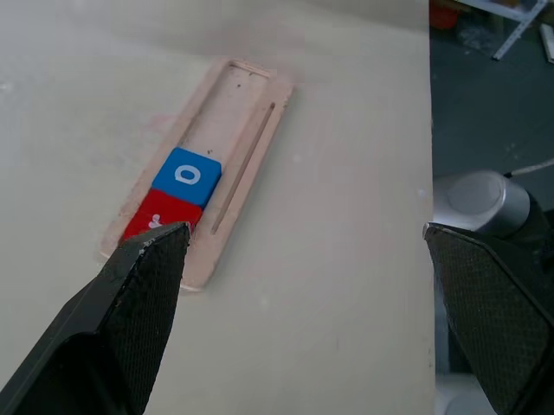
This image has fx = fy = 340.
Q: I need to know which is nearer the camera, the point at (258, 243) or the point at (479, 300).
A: The point at (479, 300)
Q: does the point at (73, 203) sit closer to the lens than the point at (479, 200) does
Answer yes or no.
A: Yes
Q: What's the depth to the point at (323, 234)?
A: 19 centimeters
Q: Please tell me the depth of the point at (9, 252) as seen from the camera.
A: 16 centimeters
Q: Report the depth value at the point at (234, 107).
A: 22 centimeters
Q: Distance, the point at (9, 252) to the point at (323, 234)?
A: 16 centimeters
